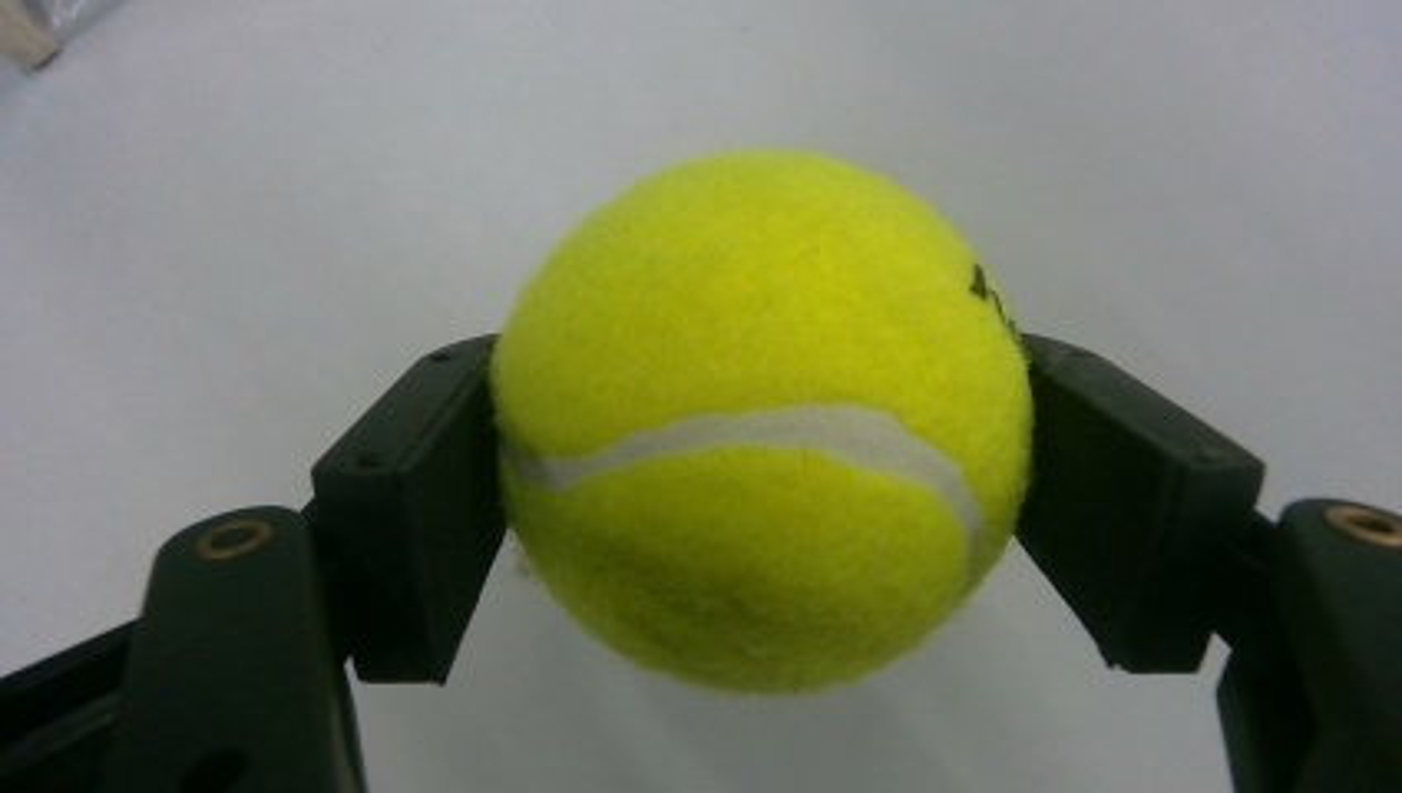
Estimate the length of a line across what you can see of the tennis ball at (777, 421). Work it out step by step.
True size: about 6.1 cm
Opposite edges: (500, 421), (1030, 421)
Apparent size = 1030 - 500 = 530 px
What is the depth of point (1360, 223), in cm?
16.3
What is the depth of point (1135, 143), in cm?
16.9
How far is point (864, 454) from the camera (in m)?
0.070
